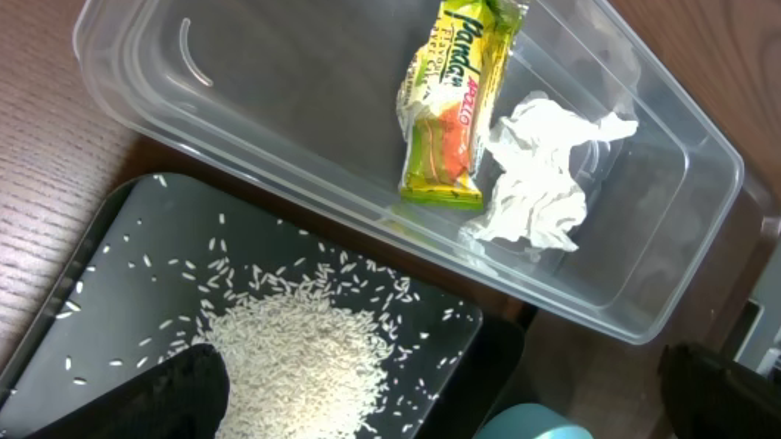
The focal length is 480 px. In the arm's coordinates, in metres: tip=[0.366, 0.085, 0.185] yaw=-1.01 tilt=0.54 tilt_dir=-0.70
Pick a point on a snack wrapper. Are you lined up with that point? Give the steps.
Snack wrapper: pixel (451, 86)
Going straight down, the gripper lands at: (263, 170)
Gap right in the image ≈ 0.092 m
Gap up in the image ≈ 0.043 m
Image right, in the arm's axes = (cos(yaw), sin(yaw)) = (cos(-1.01), sin(-1.01)) = (0.532, -0.847)
Image up, in the arm's axes = (-sin(yaw), cos(yaw)) = (0.847, 0.532)
Move = gap right × image right + gap up × image up = 0.092 × (0.532, -0.847) + 0.043 × (0.847, 0.532) = (0.085, -0.055) m
Target = tip + move = (0.366, 0.085) + (0.085, -0.055) = (0.451, 0.030) m
Length of the move = √(0.085² + (-0.055)²) = 0.101 m
Lined up (within 0.02 m)? 0.101 ≥ 0.02, so no
